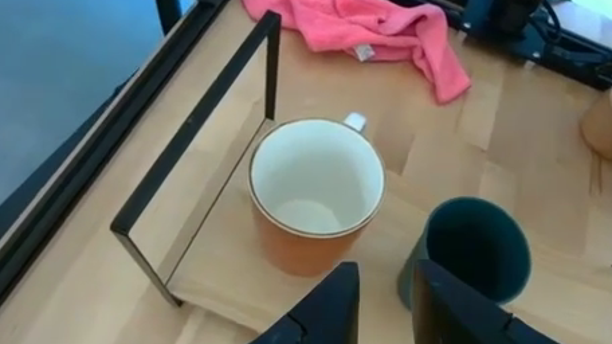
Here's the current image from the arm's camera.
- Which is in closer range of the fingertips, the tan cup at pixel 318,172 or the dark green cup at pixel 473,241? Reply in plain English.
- The tan cup is the nearer one.
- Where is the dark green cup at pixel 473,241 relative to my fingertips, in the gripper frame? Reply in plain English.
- Move the gripper 9.3 cm right, 9.6 cm down and 23.3 cm forward.
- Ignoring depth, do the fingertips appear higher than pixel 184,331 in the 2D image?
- Yes.
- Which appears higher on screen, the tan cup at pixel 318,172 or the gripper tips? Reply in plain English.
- The tan cup at pixel 318,172 is higher in the photo.
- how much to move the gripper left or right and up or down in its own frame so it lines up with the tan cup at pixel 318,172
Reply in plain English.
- The in-plane displacement from the gripper axis to the tan cup at pixel 318,172 amounts to 3.1 cm left and 2.5 cm down.
